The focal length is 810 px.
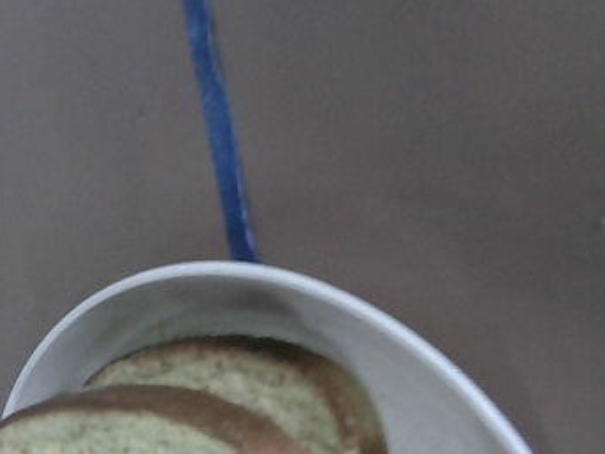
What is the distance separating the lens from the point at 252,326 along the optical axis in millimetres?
234

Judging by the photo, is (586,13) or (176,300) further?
(176,300)

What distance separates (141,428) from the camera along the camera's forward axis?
191 mm

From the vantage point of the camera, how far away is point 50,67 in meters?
0.276

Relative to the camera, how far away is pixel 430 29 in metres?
0.215

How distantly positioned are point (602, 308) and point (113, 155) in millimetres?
156

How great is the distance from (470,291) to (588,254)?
3.0cm

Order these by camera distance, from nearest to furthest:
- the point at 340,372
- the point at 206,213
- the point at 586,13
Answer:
the point at 586,13
the point at 340,372
the point at 206,213

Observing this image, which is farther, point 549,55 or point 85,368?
point 85,368

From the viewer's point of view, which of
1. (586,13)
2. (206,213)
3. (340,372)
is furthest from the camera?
(206,213)

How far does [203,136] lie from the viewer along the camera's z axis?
25.0cm

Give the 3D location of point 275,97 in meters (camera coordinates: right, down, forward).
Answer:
(-0.008, -0.038, 0.237)

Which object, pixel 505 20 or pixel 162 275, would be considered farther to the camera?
pixel 162 275

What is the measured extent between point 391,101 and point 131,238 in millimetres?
100

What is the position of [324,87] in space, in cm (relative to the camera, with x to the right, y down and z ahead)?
(0.6, -3.9, 23.0)

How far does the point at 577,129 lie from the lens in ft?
0.659

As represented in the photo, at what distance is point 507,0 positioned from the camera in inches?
8.09

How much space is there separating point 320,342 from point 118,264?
82 mm

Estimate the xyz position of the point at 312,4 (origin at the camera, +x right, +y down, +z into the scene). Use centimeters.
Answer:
(0.3, -6.2, 22.9)

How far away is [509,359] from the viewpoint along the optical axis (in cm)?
21.3

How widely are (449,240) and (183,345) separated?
0.079 meters

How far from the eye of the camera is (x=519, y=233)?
0.209m

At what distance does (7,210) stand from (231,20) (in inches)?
4.52
